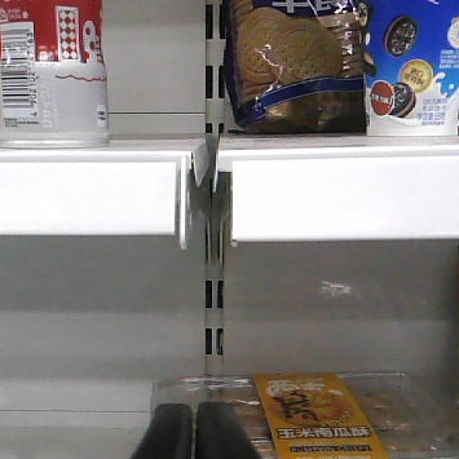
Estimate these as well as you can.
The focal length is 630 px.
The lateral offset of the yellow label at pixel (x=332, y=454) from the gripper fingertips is 9.3 cm to the right.
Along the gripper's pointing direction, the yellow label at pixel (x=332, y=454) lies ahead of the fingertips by 24.9 cm.
